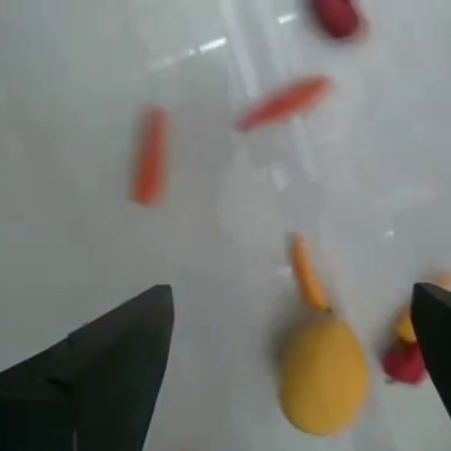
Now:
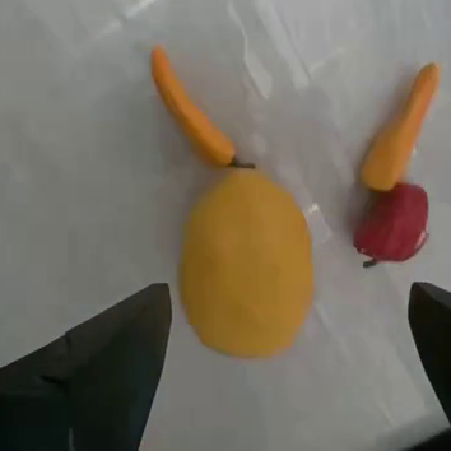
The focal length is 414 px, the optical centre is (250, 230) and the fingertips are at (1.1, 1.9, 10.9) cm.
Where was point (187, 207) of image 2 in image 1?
[298, 327]
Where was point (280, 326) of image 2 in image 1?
[343, 420]
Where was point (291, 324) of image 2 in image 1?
[349, 419]
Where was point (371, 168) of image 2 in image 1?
[403, 325]
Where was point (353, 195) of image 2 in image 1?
[386, 336]
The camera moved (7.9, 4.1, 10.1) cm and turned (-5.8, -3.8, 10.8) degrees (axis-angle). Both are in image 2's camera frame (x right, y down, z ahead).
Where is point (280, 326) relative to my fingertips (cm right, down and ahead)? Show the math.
Same point in image 1: (343, 420)
Lens distortion: small
With the camera's turn undone = (343, 420) rotated by (5.8, 3.8, -10.8) degrees = (398, 352)
Disparity in x = 398 - 280 = 118 px
Pixels from centre = 398 - 250 = 148 px
Depth = (focal length * move right - pixels from centre * move ahead) / disparity = (414 * 7.9 - 148 * 10.1) / 118 = (3270.6 - 1494.8) / 118 = 1775.8 / 118 = 15.0 cm
Right of the camera = (x - centre x) * depth / focal length = (280 - 250) * 15.0 / 414 = 1.1 cm
Down from the camera = (y - centre y) * depth / focal length = (326 - 230) * 15.0 / 414 = 3.5 cm
Offset = (right, down, depth) - fingertips = (1.1, 3.5, 15.0) - (1.1, 1.9, 10.9) = (0.0, 1.6, 4.1) cm
Would the fingertips close on that exact spot? no
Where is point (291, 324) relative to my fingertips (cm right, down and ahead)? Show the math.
Same point in image 1: (349, 419)
Lens distortion: small
With the camera's turn undone = (349, 419) rotated by (5.8, 3.8, -10.8) degrees = (404, 350)
Disparity in x = 404 - 291 = 113 px
Pixels from centre = 404 - 250 = 154 px
Depth = (focal length * move right - pixels from centre * move ahead) / disparity = (414 * 7.9 - 154 * 10.1) / 113 = (3270.6 - 1555.4) / 113 = 1715.2 / 113 = 15.2 cm
Right of the camera = (x - centre x) * depth / focal length = (291 - 250) * 15.2 / 414 = 1.5 cm
Down from the camera = (y - centre y) * depth / focal length = (324 - 230) * 15.2 / 414 = 3.5 cm
Offset = (right, down, depth) - fingertips = (1.5, 3.5, 15.2) - (1.1, 1.9, 10.9) = (0.4, 1.6, 4.3) cm
Would the fingertips close on that exact spot? no
